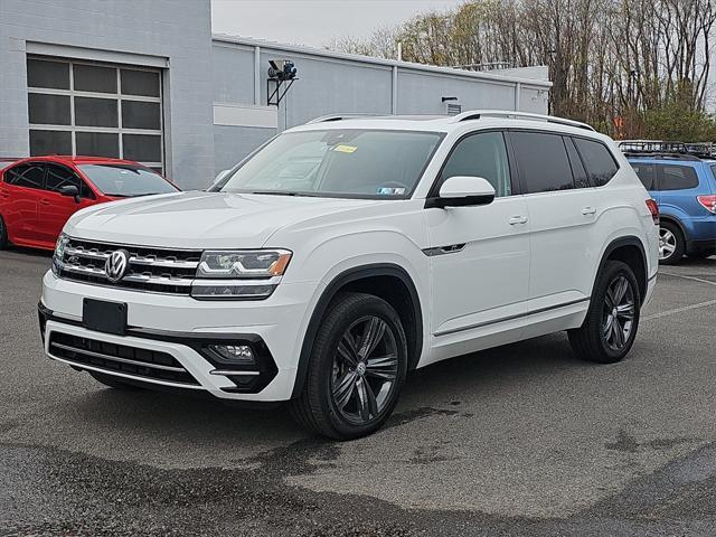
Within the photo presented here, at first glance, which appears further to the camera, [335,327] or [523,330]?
[523,330]

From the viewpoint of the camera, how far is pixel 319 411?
5102 millimetres

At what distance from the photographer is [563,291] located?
22.7ft

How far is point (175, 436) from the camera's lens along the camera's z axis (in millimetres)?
5371

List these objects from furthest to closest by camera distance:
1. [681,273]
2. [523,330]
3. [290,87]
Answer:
[290,87] → [681,273] → [523,330]

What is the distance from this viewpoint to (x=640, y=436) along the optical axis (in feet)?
18.2

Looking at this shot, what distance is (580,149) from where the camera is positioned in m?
7.58

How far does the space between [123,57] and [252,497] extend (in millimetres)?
16843

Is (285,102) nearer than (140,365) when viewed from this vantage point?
No

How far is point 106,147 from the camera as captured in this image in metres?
20.0

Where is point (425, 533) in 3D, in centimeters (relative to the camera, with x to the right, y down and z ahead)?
(28, 109, 409)

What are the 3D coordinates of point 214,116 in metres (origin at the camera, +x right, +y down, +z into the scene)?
(-3.30, -3.48, 22.70)

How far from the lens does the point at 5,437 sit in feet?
17.5

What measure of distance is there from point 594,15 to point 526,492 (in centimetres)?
4478

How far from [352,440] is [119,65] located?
53.4ft

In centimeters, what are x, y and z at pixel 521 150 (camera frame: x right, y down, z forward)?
(114, -82, 686)

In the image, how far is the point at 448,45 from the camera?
4900 centimetres

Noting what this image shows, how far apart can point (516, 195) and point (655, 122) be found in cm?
3485

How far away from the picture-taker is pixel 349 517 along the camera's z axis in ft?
13.9

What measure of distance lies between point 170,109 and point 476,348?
621 inches

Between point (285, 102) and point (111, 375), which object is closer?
point (111, 375)

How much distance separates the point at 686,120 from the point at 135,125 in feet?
82.9

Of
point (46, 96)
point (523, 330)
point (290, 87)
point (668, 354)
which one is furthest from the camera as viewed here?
point (290, 87)
